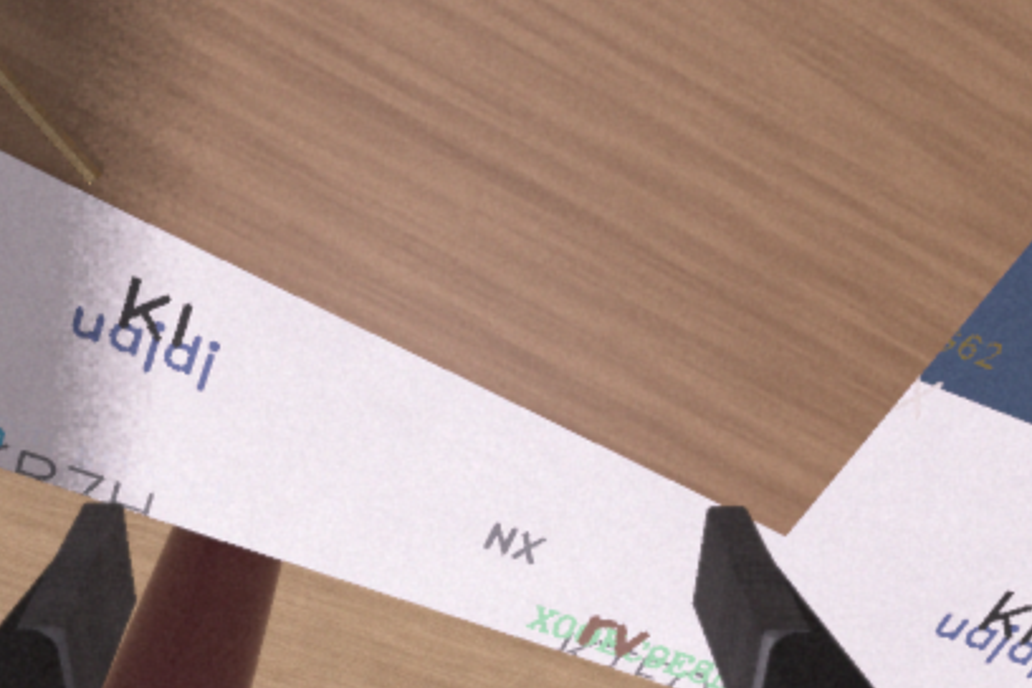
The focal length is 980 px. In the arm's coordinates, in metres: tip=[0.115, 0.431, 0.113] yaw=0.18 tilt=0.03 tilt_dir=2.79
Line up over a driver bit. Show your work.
Driver bit: pixel (34, 112)
Going straight down, the gripper lands at: (431, 191)
Error right in the picture ≈ -0.103 m
Error up in the picture ≈ 0.021 m
Picture right, in the arm's axes = (cos(yaw), sin(yaw)) = (cos(0.18), sin(0.18)) = (0.984, 0.179)
Picture up, in the arm's axes = (-sin(yaw), cos(yaw)) = (-0.179, 0.984)
Move = error right × picture right + error up × picture up = -0.103 × (0.984, 0.179) + 0.021 × (-0.179, 0.984) = (-0.105, 0.002) m
Goal = tip + move = (0.115, 0.431) + (-0.105, 0.002) = (0.010, 0.433) m
Length of the move = √((-0.105)² + 0.002²) = 0.105 m
Lined up before the move (within 0.02 m)? 0.105 ≥ 0.02, so no
